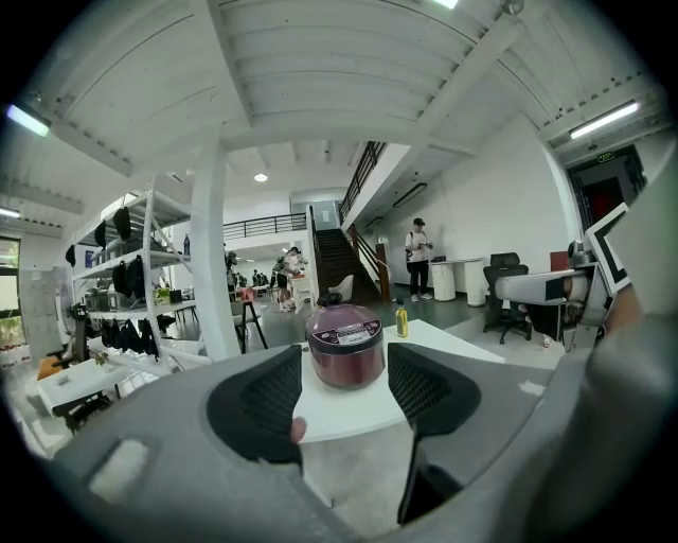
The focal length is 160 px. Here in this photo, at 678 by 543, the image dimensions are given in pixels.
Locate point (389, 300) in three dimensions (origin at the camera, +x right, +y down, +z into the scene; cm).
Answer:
(105.7, 74.3, 337.9)

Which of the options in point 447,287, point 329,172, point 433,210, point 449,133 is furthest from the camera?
point 329,172

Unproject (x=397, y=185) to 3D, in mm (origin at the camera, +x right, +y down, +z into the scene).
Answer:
(1260, -1823, 3221)

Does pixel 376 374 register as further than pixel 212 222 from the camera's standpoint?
No

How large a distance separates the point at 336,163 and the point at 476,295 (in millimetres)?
7215

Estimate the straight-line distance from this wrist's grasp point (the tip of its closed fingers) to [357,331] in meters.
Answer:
0.348

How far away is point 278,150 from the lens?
486.8 centimetres

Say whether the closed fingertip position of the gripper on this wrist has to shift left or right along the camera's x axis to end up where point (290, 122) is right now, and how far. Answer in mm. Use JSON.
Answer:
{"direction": "left", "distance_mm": 514}

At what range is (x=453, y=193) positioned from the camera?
2.475 metres

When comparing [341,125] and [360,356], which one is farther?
[341,125]

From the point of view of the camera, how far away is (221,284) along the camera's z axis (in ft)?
4.047

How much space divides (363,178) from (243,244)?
4.990 metres

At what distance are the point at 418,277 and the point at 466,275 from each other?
108.6cm

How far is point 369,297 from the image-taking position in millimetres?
3853

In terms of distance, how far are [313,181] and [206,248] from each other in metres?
6.380

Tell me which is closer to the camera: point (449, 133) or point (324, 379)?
point (324, 379)

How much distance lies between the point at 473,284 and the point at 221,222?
3.342m

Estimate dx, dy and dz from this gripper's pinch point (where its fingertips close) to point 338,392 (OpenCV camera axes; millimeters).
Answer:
(-17, 347, 319)

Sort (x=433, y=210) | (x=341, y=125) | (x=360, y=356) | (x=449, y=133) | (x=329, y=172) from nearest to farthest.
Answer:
(x=360, y=356) < (x=341, y=125) < (x=449, y=133) < (x=433, y=210) < (x=329, y=172)

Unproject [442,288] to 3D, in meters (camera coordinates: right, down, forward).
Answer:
(1.848, 0.406, 2.622)

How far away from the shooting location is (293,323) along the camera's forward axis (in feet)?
8.846

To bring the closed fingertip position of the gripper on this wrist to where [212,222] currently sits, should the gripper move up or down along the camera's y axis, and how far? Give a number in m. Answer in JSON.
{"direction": "up", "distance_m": 0.444}

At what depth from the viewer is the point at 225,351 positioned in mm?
1087

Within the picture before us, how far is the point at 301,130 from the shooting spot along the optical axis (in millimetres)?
1302

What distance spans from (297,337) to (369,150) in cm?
407.6

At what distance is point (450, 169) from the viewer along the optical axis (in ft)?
7.804

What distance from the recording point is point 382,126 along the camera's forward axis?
138.1 cm
